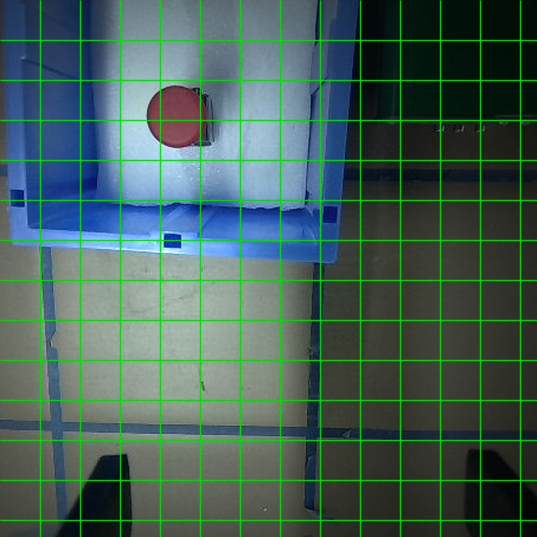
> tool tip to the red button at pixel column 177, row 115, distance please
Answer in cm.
24.7 centimetres
